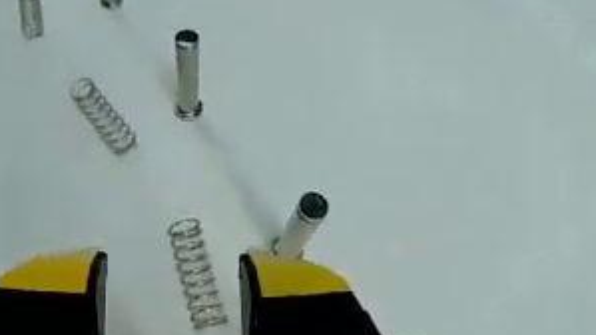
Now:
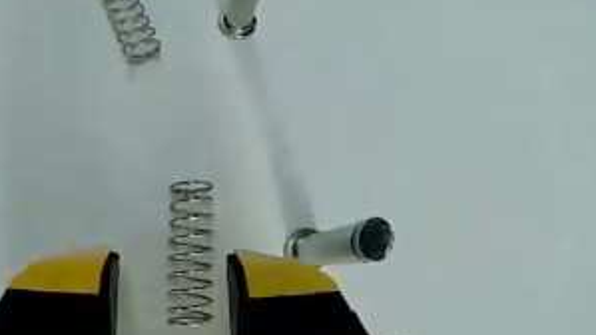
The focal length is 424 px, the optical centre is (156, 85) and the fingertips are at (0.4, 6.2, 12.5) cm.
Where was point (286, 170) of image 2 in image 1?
[255, 206]
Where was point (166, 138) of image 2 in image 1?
[155, 203]
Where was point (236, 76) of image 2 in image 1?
[199, 147]
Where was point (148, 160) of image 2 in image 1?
[144, 222]
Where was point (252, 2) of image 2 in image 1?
[194, 90]
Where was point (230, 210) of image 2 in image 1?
[217, 245]
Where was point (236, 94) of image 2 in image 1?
[203, 160]
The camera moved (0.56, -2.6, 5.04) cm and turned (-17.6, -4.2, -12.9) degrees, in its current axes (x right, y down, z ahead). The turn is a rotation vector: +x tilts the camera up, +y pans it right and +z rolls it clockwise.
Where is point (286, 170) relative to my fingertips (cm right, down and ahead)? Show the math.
Same point in image 1: (255, 206)
Lens distortion: small
With the camera's turn undone = (255, 206) rotated by (17.6, 4.2, 12.9) degrees = (268, 96)
Disparity in y = 96 - 170 = -74 px
Pixels from centre = 96 - 85 = 11 px
Depth = (focal length * move down - pixels from centre * move ahead) / disparity = (424 * (-2.6) - 11 * 5.04) / (-74) = (-1102.4 - 55.44) / (-74) = -1157.84 / (-74) = 15.6 cm
Right of the camera: about 5.0 cm
Down from the camera: about 3.3 cm
From the fingertips = (right, down, depth) - fingertips = (5.0, 3.3, 15.6) - (0.4, 6.2, 12.5) = (4.6, -2.9, 3.1) cm
Between the fingers? no
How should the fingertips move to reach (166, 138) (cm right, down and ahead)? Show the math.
Same point in image 1: (155, 203)
Lens distortion: small
With the camera's turn undone = (155, 203) rotated by (17.6, 4.2, 12.9) degrees = (175, 71)
Disparity in y = 71 - 138 = -67 px
Pixels from centre = 71 - 85 = -14 px
Depth = (focal length * move down - pixels from centre * move ahead) / disparity = (424 * (-2.6) - (-14) * 5.04) / (-67) = (-1102.4 - (-70.56)) / (-67) = -1031.84 / (-67) = 15.4 cm
Right of the camera = (x - centre x) * depth / focal length = (166 - 156) * 15.4 / 424 = 0.4 cm
Down from the camera = (y - centre y) * depth / focal length = (138 - 85) * 15.4 / 424 = 1.9 cm
From the fingertips = (right, down, depth) - fingertips = (0.4, 1.9, 15.4) - (0.4, 6.2, 12.5) = (0.0, -4.3, 2.9) cm
Between the fingers? no
